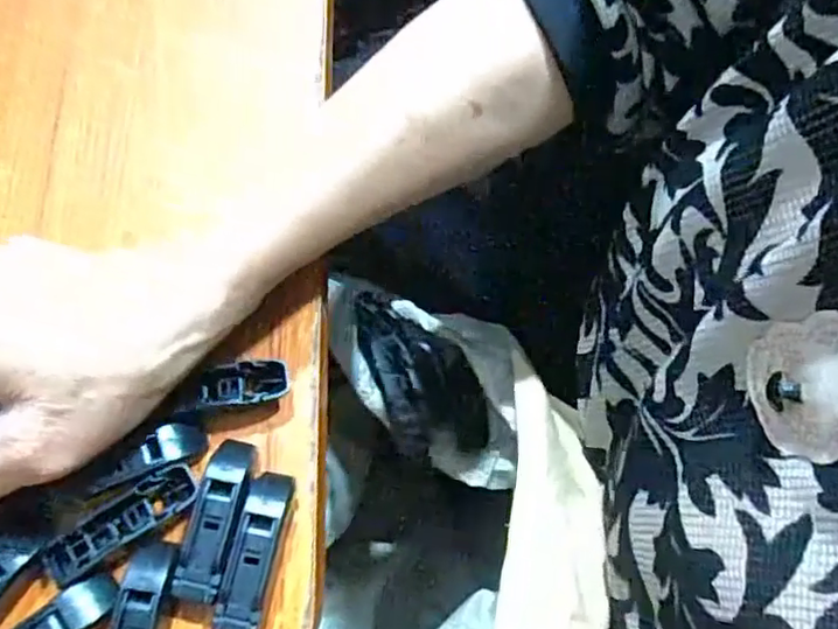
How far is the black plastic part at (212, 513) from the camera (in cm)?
25.6
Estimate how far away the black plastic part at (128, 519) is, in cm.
25.6
